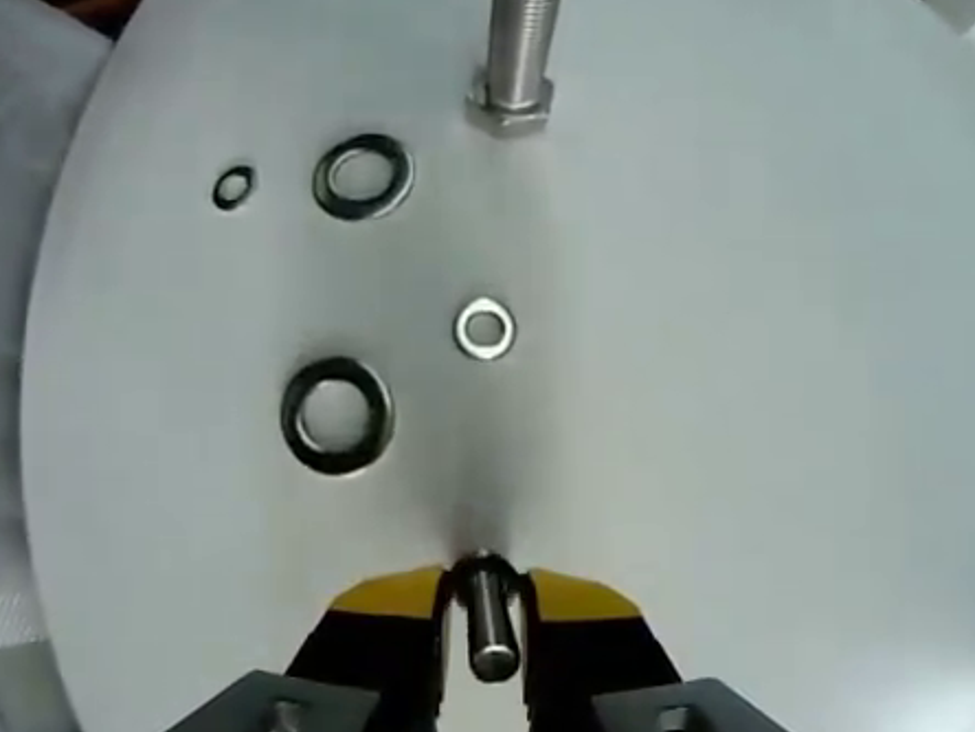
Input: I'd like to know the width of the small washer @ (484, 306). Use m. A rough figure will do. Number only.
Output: 0.02
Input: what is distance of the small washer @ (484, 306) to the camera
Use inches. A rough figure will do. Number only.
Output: 5
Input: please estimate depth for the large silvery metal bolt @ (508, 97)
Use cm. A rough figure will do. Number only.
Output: 14
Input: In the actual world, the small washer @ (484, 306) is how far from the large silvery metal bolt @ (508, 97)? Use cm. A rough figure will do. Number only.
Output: 7
